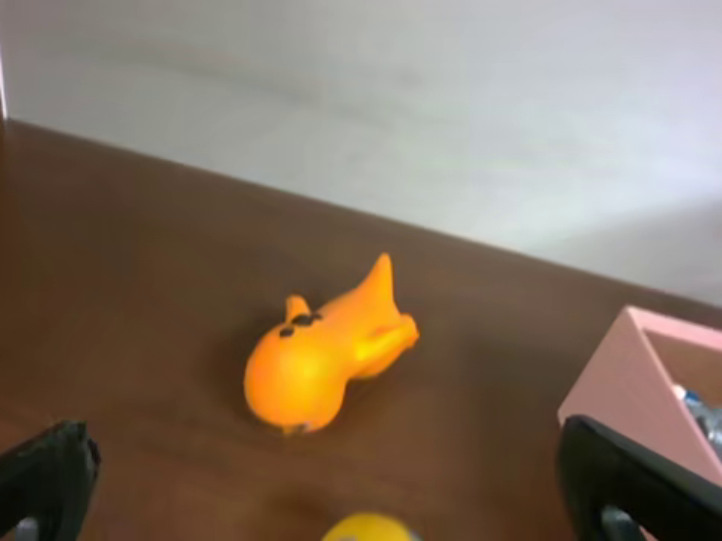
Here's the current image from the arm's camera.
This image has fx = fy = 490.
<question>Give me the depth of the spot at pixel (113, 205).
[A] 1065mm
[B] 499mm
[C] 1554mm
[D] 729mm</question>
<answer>B</answer>
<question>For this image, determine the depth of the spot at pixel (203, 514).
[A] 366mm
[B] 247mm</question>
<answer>B</answer>
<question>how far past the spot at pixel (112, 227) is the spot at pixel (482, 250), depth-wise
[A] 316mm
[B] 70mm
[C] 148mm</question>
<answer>C</answer>
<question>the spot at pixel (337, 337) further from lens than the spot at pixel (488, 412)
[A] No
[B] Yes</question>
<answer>A</answer>
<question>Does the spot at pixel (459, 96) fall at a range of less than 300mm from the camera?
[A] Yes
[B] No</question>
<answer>B</answer>
